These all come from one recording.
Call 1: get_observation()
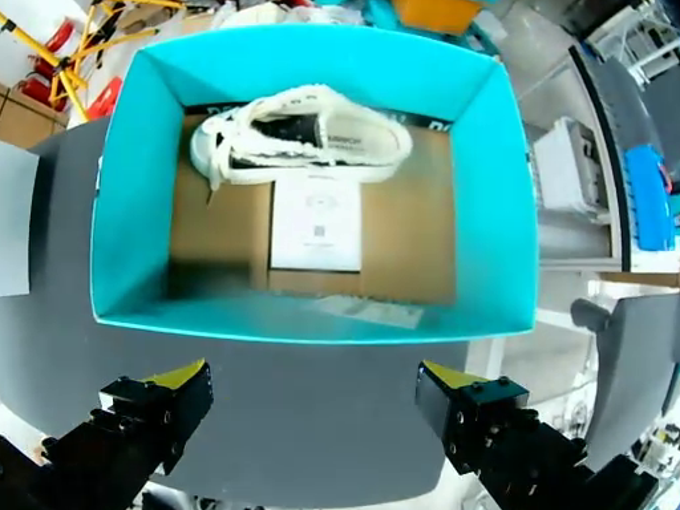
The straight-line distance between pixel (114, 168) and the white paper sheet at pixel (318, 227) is 9.7 inches.
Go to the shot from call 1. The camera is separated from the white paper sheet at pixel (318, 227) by 13.8 inches.
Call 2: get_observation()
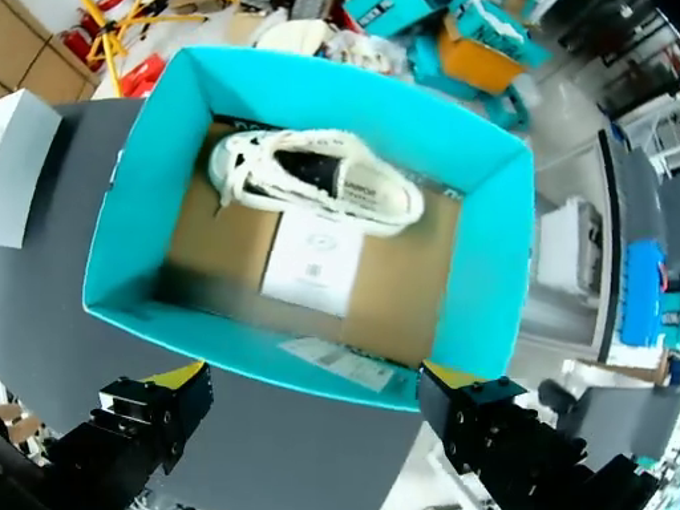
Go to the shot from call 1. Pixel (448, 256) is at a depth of 14.2 inches.
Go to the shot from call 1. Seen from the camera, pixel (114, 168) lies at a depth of 7.7 inches.
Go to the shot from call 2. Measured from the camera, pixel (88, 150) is 12.6 inches away.
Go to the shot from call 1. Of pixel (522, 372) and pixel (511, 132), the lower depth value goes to pixel (511, 132).
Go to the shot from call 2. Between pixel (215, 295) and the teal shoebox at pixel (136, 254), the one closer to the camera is the teal shoebox at pixel (136, 254).
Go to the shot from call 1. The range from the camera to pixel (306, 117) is 11.1 inches.
